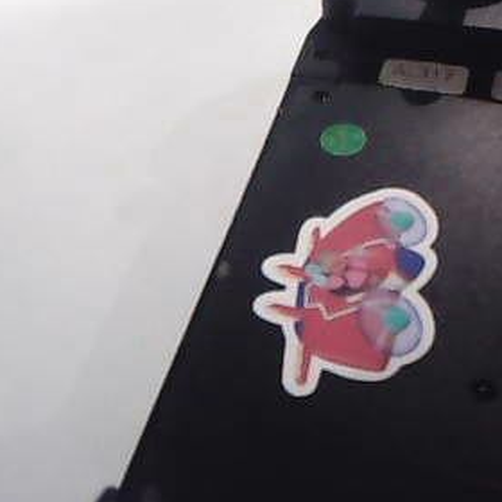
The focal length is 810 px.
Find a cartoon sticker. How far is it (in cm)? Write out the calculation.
Location: (352, 312)
Edges: (277, 324), (436, 263)
Apparent size = sqrt((436 - 277)**2 + (324 - 263)**2) = 170 px
True size ~ 3.4 cm
Depth = focal length * true size / apparent size = 810 * 3.4 / 170 = 16.2 cm
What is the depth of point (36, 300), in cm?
18.8
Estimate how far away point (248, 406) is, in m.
0.139
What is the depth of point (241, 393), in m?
0.141
